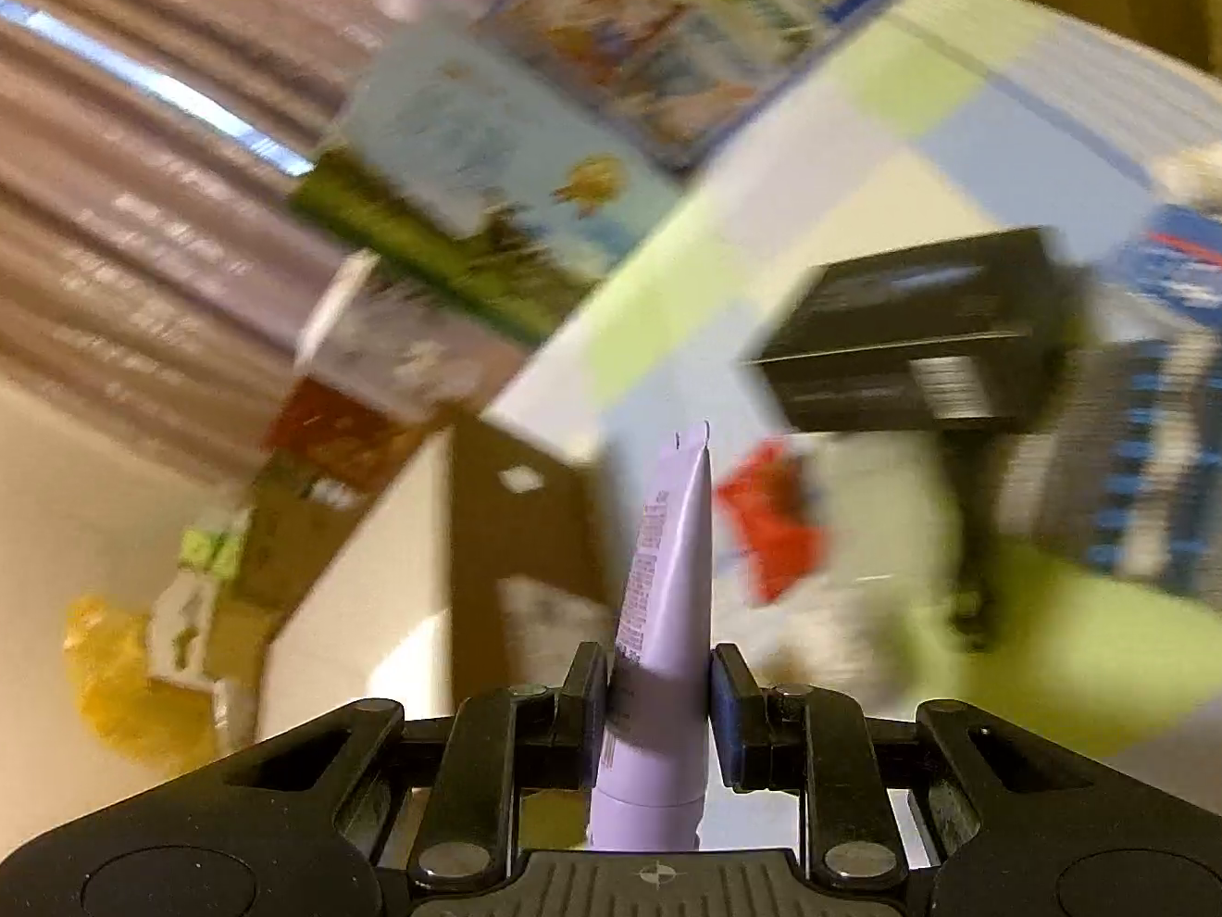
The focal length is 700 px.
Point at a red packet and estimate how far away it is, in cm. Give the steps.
Location: (775, 525)
Opposite edges: (735, 535), (807, 505)
Size in the image = √((807 − 735)² + (535 − 505)²) = 78 px
Physical size ≈ 3.8 cm
Distance from the camera = focal length × physical size / size in the image = 700 × 3.8 / 78 = 34.1 cm
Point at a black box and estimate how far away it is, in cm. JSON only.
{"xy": [928, 345], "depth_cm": 23.5}
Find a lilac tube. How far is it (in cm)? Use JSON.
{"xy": [670, 595], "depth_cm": 12.8}
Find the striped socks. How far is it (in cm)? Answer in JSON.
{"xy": [1187, 446], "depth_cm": 17.6}
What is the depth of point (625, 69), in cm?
48.9
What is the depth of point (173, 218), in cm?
121.4
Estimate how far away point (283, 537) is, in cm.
128.4
